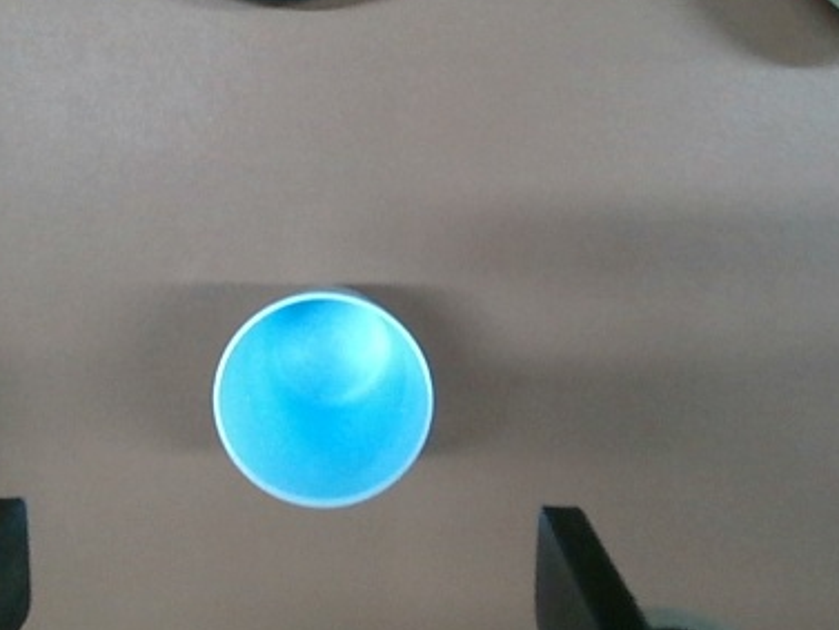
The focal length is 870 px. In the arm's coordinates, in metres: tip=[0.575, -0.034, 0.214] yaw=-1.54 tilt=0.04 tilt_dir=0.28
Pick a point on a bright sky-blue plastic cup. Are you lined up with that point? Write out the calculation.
Bright sky-blue plastic cup: pixel (323, 404)
Spot straight below the gripper: (321, 344)
Error right in the image ~ 0.000 m
Error up in the image ~ -0.027 m
Image right, in the arm's axes = (cos(yaw), sin(yaw)) = (cos(-1.54), sin(-1.54)) = (0.031, -1.000)
Image up, in the arm's axes = (-sin(yaw), cos(yaw)) = (1.000, 0.031)
Move = error right * image right + error up * image up = 0.000 * (0.031, -1.000) + (-0.027) * (1.000, 0.031) = (-0.027, -0.001) m
Target = tip + move = (0.575, -0.034) + (-0.027, -0.001) = (0.548, -0.035) m
Length of the move = sqrt((-0.027)**2 + (-0.001)**2) = 0.027 m
Lined up (within 0.02 m)? 0.027 >= 0.02, so no
